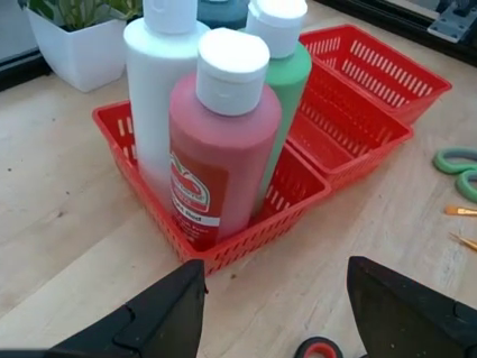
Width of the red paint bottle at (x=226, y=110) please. ~4.6 cm
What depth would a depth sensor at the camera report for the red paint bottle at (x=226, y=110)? ~15.0 cm
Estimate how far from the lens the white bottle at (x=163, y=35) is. ~18.2 cm
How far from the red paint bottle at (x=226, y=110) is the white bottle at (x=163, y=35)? ~6.6 cm
